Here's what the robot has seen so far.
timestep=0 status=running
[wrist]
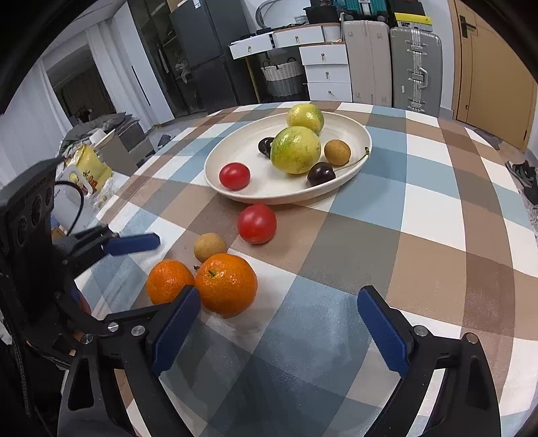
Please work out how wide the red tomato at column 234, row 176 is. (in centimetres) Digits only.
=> 3.2
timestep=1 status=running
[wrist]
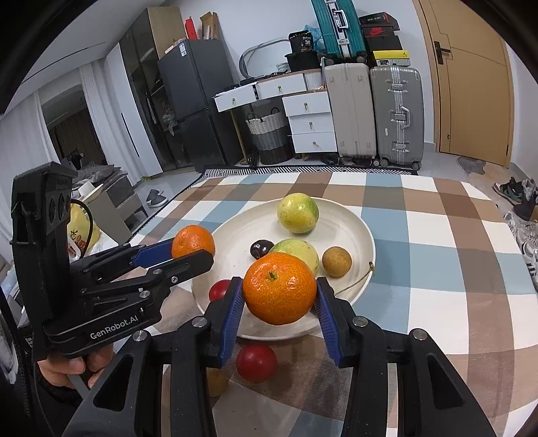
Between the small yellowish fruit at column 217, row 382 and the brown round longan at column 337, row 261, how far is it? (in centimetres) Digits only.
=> 14.4
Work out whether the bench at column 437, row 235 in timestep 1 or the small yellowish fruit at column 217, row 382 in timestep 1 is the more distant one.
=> bench
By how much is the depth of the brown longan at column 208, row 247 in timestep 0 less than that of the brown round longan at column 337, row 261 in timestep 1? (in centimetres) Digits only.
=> 2.8
